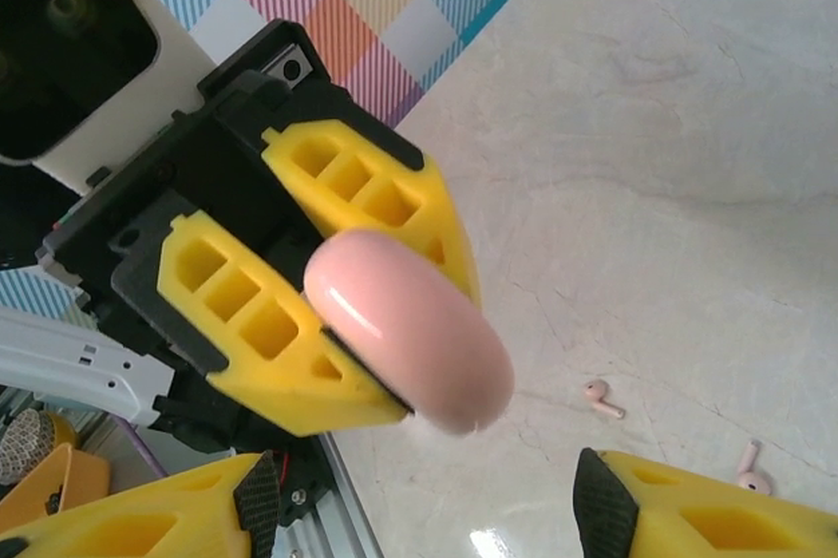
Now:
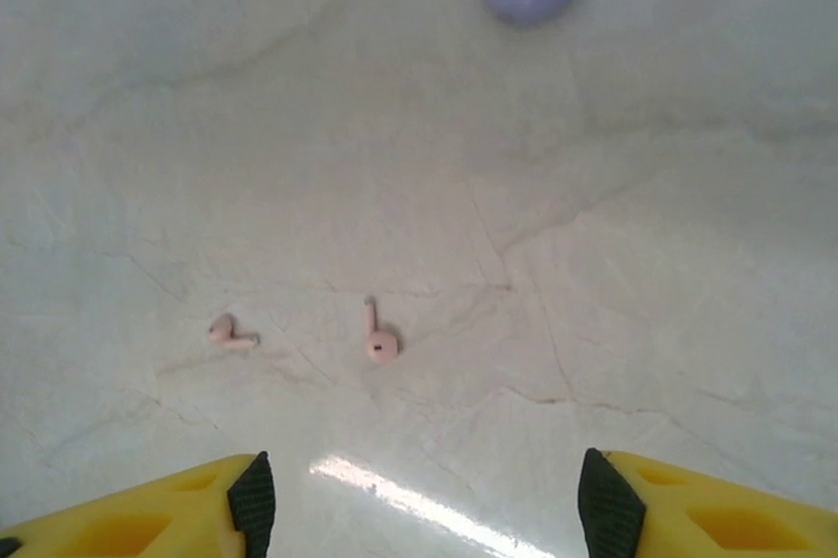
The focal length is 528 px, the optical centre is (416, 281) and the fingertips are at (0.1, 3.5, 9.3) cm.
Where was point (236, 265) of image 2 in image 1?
[630, 349]
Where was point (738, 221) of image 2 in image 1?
out of view
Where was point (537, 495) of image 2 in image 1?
out of view
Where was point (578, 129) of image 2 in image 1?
out of view
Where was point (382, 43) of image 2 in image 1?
out of view
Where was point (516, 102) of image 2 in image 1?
out of view
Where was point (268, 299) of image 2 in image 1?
[648, 389]
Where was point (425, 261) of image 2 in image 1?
[832, 442]
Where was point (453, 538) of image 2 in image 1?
out of view
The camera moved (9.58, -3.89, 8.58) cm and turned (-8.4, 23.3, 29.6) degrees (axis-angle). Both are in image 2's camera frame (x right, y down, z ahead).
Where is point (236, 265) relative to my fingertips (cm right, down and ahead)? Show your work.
Same point in image 1: (630, 349)
Lens distortion: small
Corrected for the turn = (630, 349) rotated by (8.4, -23.3, -29.6) degrees = (399, 218)
Parallax in x = 399 - 236 = 163 px
Pixels from centre = 399 - 416 = -17 px
Depth = (focal length * move right - pixels from centre * move ahead) / parallax = (528 * 9.58 - (-17) * 8.58) / 163 = (5058.24 - (-145.86)) / 163 = 5204.1 / 163 = 31.9 cm
Right of the camera = (x - centre x) * depth / focal length = (236 - 416) * 31.9 / 528 = -10.9 cm
Down from the camera = (y - centre y) * depth / focal length = (265 - 281) * 31.9 / 528 = -1.0 cm
Offset = (right, down, depth) - fingertips = (-10.9, -1.0, 31.9) - (0.1, 3.5, 9.3) = (-11.0, -4.5, 22.6) cm
Would closing now pinch that exact spot? no
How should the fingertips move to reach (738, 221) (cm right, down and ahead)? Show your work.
Same point in image 1: out of view, so can't triangulate
Estimated depth ~ 20.8 cm
Right of the camera = (x - centre x) * depth / focal length = (738 - 416) * 20.8 / 528 = 12.7 cm
Down from the camera = (y - centre y) * depth / focal length = (221 - 281) * 20.8 / 528 = -2.4 cm
Offset = (right, down, depth) - fingertips = (12.7, -2.4, 20.8) - (0.1, 3.5, 9.3) = (12.6, -5.9, 11.5) cm
Would closing now pinch that exact spot? no
